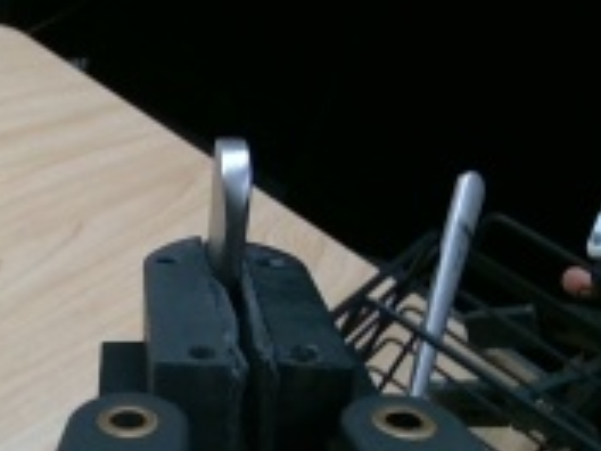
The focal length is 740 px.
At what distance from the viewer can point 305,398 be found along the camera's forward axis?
0.081 m

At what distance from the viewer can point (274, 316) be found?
0.299 ft

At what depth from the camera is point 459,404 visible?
0.379 meters

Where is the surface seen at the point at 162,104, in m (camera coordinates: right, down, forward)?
(-0.284, -0.248, 1.505)

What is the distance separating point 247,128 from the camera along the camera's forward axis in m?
1.403

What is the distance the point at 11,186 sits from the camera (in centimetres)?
42.6

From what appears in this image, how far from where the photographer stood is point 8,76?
21.02 inches

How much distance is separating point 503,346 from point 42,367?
275 millimetres

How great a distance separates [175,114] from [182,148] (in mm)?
983

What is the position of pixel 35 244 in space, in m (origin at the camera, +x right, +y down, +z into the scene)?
(-0.146, 0.010, 0.392)

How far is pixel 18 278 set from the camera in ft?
1.197

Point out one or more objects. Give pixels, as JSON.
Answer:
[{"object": "handle", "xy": [227, 203]}, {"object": "basket", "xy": [520, 367]}]

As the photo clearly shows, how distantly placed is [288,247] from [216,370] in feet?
1.332

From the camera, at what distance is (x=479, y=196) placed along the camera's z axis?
298 millimetres

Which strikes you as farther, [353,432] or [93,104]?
[93,104]

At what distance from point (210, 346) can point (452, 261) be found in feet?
0.686
